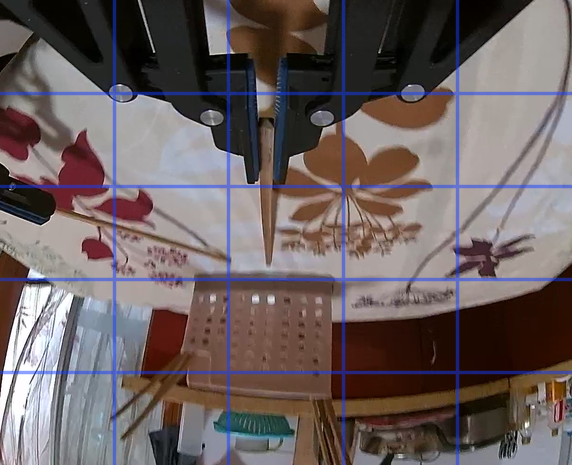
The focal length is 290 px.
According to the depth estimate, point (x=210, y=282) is 36.6 cm from the camera.
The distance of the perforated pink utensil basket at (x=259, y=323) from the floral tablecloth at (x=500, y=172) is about 29.2 cm.
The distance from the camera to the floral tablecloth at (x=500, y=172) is 18.2 cm.
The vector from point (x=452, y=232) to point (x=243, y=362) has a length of 26.3 cm.
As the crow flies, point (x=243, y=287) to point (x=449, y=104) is 29.8 cm.
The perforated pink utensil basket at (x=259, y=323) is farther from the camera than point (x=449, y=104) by 18.2 cm.
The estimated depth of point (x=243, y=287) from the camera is 35.4 cm.
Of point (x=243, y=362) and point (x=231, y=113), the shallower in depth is point (x=231, y=113).
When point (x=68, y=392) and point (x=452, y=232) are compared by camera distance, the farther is point (x=68, y=392).
